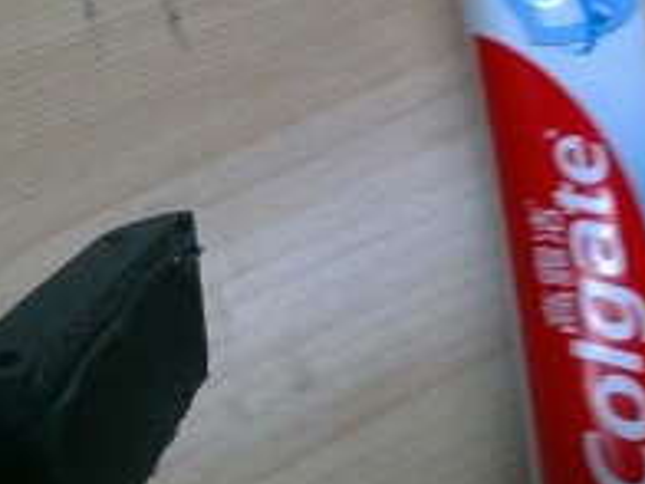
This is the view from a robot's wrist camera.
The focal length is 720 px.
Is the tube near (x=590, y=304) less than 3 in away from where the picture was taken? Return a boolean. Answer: false
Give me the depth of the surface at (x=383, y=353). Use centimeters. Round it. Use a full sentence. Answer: The distance between the lens and the surface at (x=383, y=353) is 17 cm.
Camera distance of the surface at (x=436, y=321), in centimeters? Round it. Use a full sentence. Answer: The depth of the surface at (x=436, y=321) is 17 cm.
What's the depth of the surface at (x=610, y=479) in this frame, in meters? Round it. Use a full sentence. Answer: The depth of the surface at (x=610, y=479) is 0.13 m.
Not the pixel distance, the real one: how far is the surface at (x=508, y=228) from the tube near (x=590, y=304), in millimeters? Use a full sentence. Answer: The 3D distance between the surface at (x=508, y=228) and the tube near (x=590, y=304) comes to 23 mm.
